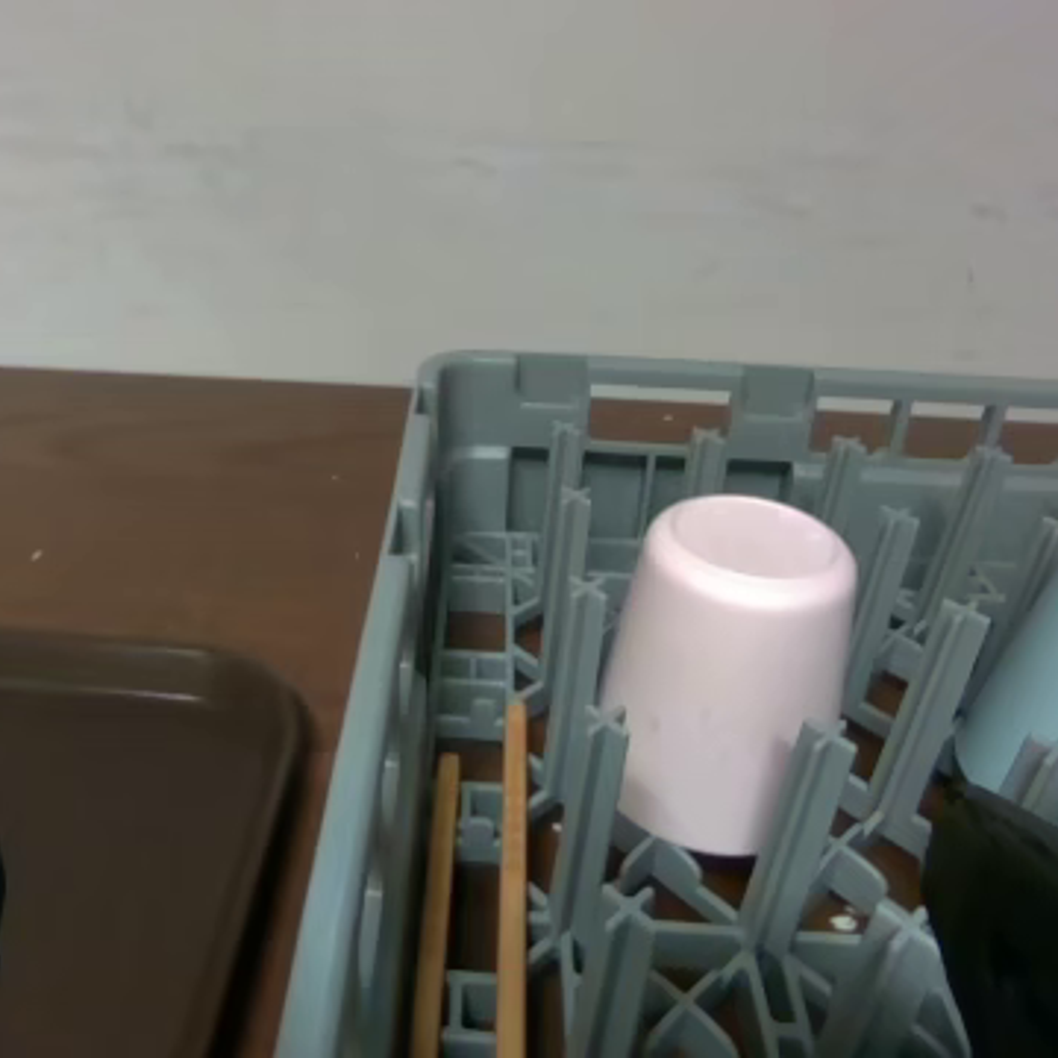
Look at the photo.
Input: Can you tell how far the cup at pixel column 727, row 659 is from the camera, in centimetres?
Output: ~24.3 centimetres
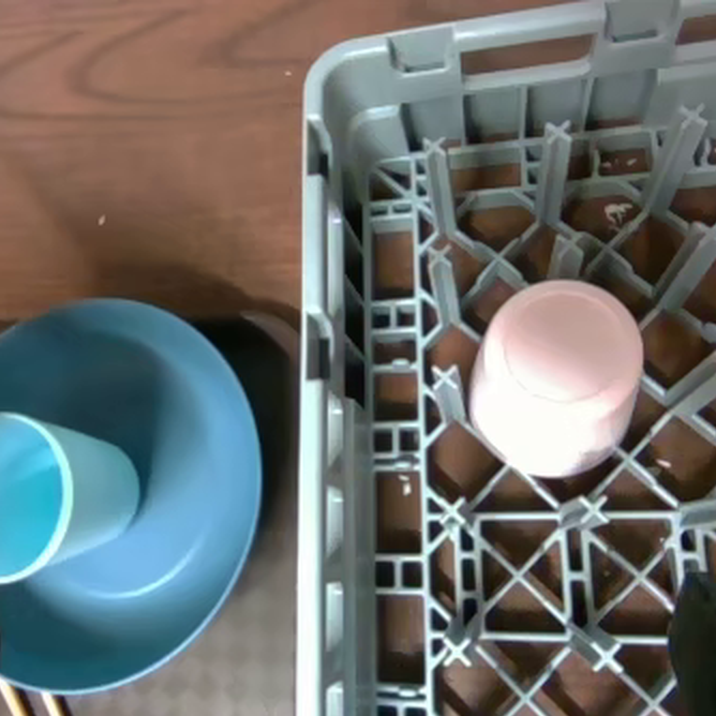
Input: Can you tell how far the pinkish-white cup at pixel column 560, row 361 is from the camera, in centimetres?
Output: ~25.4 centimetres
